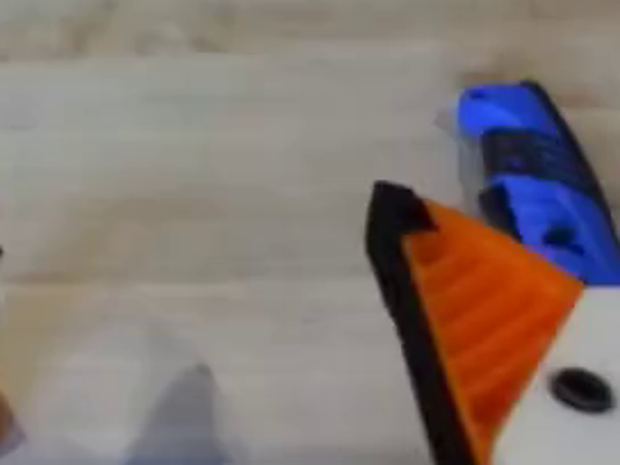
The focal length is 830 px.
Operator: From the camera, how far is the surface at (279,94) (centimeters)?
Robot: 45.2
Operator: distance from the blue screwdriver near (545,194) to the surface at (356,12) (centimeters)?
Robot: 15.0
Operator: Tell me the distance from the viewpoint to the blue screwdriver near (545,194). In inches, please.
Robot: 15.9
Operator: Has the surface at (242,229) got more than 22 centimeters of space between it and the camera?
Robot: yes
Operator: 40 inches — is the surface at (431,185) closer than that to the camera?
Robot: yes
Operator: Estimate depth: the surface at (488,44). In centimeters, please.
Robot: 47.2
